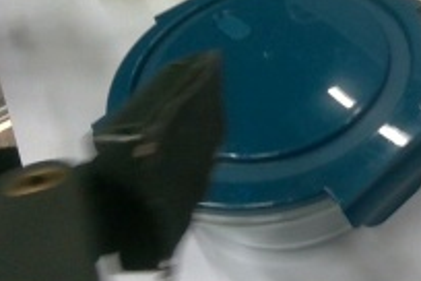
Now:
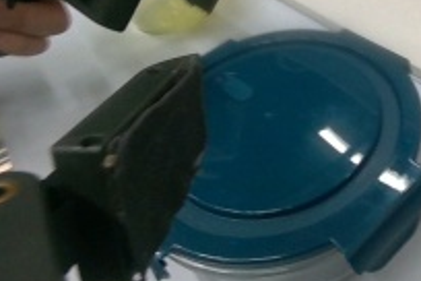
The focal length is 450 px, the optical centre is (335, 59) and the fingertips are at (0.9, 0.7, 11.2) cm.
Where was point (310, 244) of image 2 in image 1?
[305, 192]
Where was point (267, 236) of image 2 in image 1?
[259, 182]
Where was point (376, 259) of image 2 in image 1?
[375, 213]
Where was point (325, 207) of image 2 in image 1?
[322, 153]
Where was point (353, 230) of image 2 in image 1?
[351, 180]
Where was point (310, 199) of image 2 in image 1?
[307, 144]
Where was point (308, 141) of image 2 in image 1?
[308, 83]
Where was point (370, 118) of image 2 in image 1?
[377, 62]
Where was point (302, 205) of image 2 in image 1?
[298, 150]
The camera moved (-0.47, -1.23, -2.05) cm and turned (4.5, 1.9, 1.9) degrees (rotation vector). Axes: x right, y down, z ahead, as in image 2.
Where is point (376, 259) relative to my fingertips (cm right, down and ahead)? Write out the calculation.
Same point in image 1: (375, 213)
Lens distortion: small
Without the rotation = (375, 213) rotated by (-4.5, -1.9, -1.9) degrees = (367, 252)
Disparity in x = 367 - 376 = -9 px, too small to triangulate
Depth by eye: about 17.5 cm
Right of the camera = (x - centre x) * depth / focal length = (376 - 335) * 17.5 / 450 = 1.6 cm
Down from the camera = (y - centre y) * depth / focal length = (259 - 59) * 17.5 / 450 = 7.8 cm
From the fingertips = (right, down, depth) - fingertips = (1.6, 7.8, 17.5) - (0.9, 0.7, 11.2) = (0.7, 7.1, 6.3) cm
Between the fingers? no
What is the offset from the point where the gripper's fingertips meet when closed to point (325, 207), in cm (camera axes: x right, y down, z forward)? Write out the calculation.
Same point in image 1: (322, 153)
Lens distortion: small
Without the rotation = (322, 153) rotated by (-4.5, -1.9, -1.9) degrees = (310, 191)
Disparity in y = 191 - 207 = -16 px
Pixels from centre = 191 - 59 = 132 px
Depth = (focal length * move down - pixels from centre * move ahead) / disparity = (450 * (-1.23) - 132 * (-2.05)) / (-16) = (-553.5 - (-270.6)) / (-16) = -282.9 / (-16) = 17.7 cm
Right of the camera = (x - centre x) * depth / focal length = (325 - 335) * 17.7 / 450 = -0.4 cm
Down from the camera = (y - centre y) * depth / focal length = (207 - 59) * 17.7 / 450 = 5.8 cm
From the fingertips = (right, down, depth) - fingertips = (-0.4, 5.8, 17.7) - (0.9, 0.7, 11.2) = (-1.3, 5.1, 6.5) cm
Between the fingers? no
